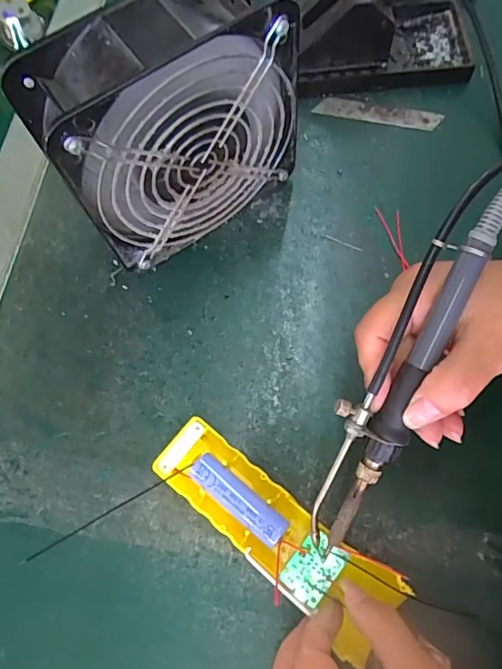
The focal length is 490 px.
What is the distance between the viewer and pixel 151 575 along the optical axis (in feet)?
0.99

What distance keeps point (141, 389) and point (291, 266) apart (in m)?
0.14

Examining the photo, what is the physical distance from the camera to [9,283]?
369 mm

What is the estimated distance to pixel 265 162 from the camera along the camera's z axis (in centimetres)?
33.9

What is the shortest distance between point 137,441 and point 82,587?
0.09 m

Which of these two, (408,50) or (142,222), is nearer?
(142,222)

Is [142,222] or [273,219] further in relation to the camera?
[273,219]

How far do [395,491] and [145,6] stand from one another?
0.999 feet

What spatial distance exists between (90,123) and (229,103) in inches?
3.13

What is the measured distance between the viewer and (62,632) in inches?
11.61

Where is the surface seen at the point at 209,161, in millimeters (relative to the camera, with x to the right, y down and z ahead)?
(-25, -106, 300)

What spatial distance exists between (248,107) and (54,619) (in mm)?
322

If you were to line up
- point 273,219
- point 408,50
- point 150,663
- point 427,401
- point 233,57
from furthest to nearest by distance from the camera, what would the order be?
point 408,50 → point 273,219 → point 150,663 → point 233,57 → point 427,401

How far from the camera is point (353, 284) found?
35.3 cm

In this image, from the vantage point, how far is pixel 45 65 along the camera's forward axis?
0.25 meters

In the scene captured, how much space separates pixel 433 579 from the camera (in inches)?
11.41

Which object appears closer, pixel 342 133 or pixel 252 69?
pixel 252 69

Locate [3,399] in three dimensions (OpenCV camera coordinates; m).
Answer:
(-0.167, 0.044, 0.341)

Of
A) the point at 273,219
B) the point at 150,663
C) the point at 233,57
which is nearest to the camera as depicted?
the point at 233,57

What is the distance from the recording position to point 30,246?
378 millimetres

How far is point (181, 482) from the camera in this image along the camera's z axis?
0.30m

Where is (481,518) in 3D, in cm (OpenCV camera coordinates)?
(14.3, 11.4, 30.0)

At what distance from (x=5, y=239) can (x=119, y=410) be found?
0.542ft
